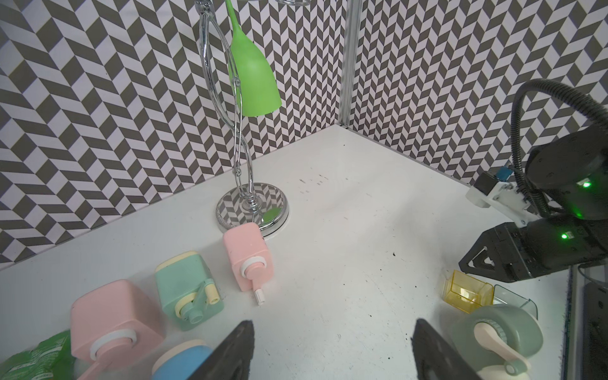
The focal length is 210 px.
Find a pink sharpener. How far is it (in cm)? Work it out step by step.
Pixel: (250, 257)
Edge pixels: (239, 226), (264, 300)
Apparent size = √((264 - 239)² + (300 - 226)²) = 78 px
Real size ≈ 11.3 cm
Distance = focal length × real size / apparent size = 210 × 11.3 / 78 = 30.4 cm
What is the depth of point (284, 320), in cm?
31.0
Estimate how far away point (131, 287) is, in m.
0.262
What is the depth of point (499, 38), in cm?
45.3
